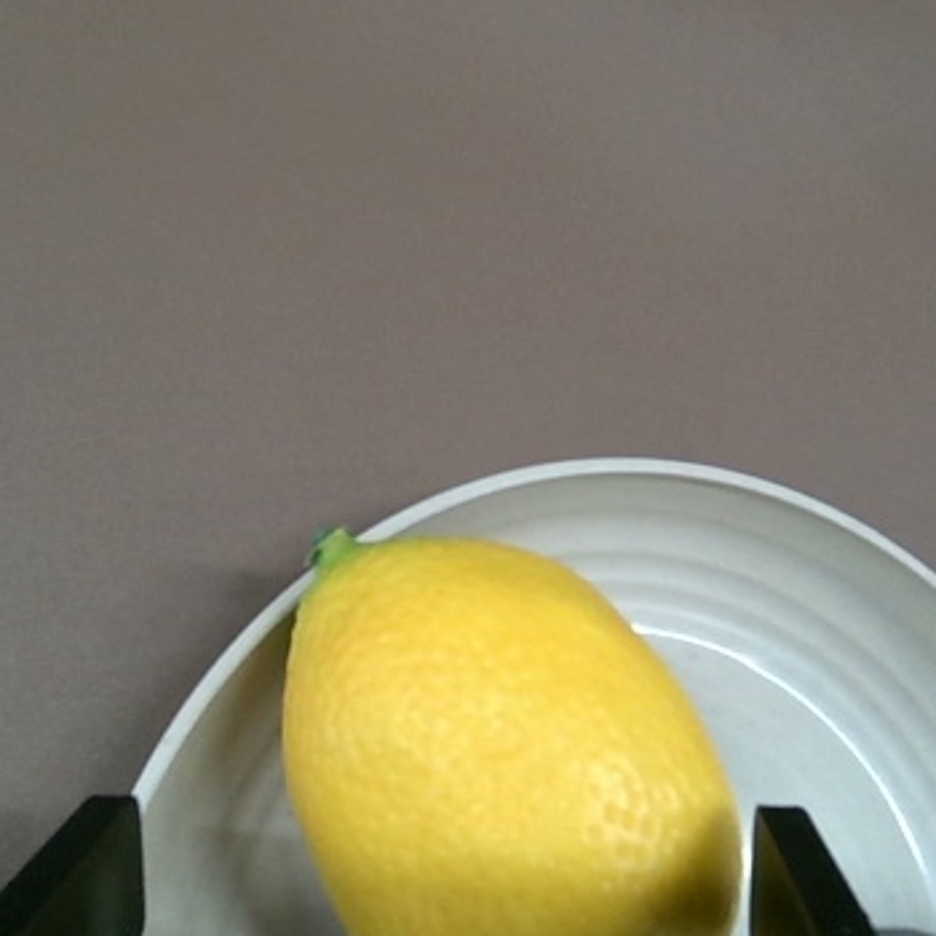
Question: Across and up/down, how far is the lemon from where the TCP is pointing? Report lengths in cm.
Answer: Right by 1.1 centimetres / up by 2.3 centimetres.

